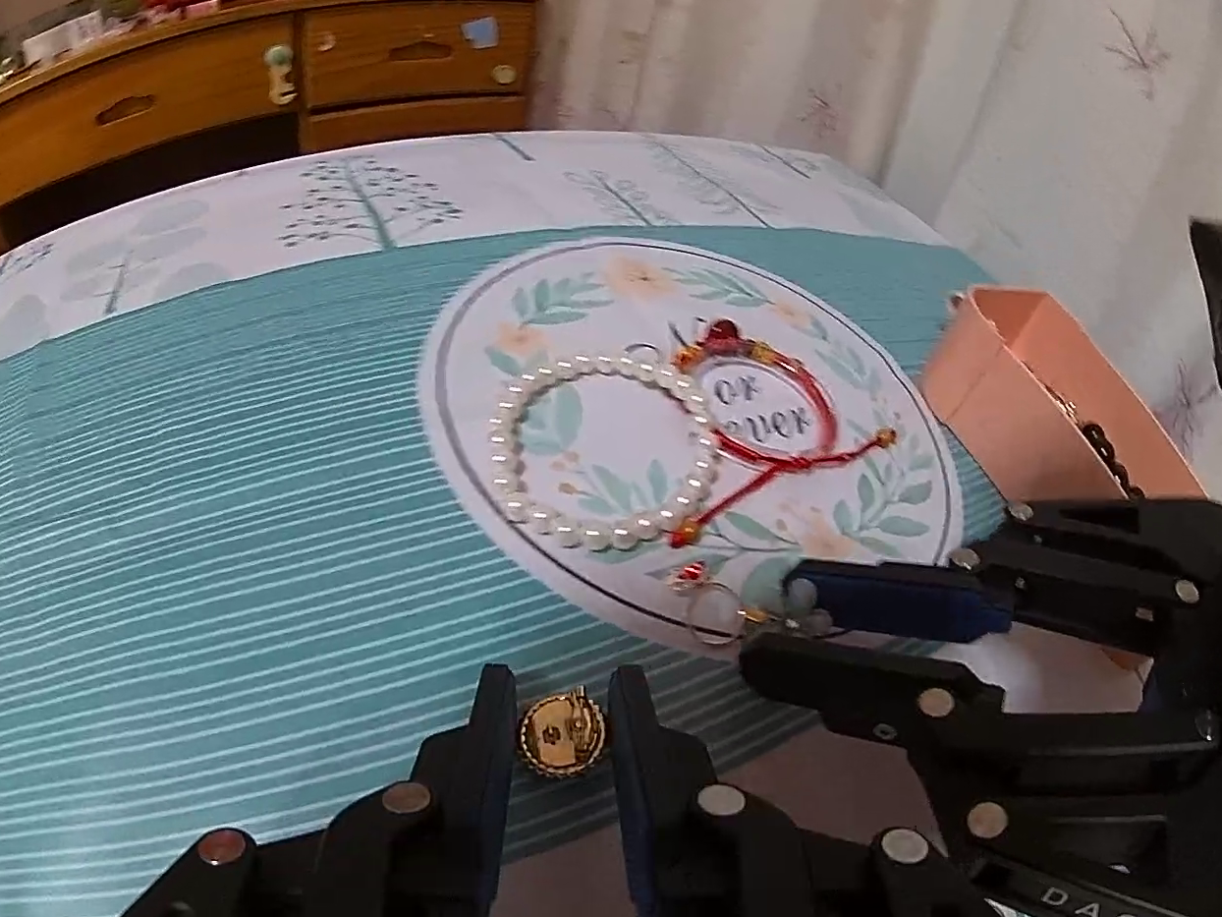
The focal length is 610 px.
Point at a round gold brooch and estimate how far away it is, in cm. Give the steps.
Position in the image: (561, 734)
Edges: (550, 695), (573, 777)
Apparent size = √((573 - 550)² + (777 - 695)²) = 85 px
True size ≈ 1.8 cm
Depth = focal length · true size / apparent size = 610 · 1.8 / 85 = 12.9 cm
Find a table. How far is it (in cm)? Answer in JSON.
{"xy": [183, 477], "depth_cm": 15.2}
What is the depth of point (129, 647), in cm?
12.3
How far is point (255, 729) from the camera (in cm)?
11.8
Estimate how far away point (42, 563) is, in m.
0.130
